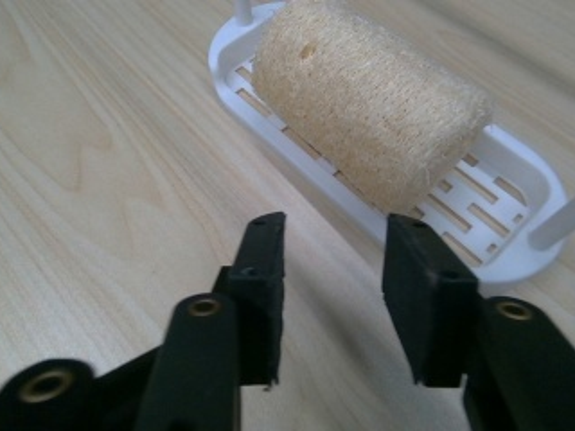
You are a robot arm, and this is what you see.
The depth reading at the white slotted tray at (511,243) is 130 mm.
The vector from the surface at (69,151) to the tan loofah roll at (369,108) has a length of 132 mm.
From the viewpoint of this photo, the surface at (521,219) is 149 mm away.
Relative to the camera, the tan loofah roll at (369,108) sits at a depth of 123 mm.
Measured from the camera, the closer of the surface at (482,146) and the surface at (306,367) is the surface at (306,367).
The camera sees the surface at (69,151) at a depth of 173 mm.
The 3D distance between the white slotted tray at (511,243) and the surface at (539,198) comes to 29 mm.
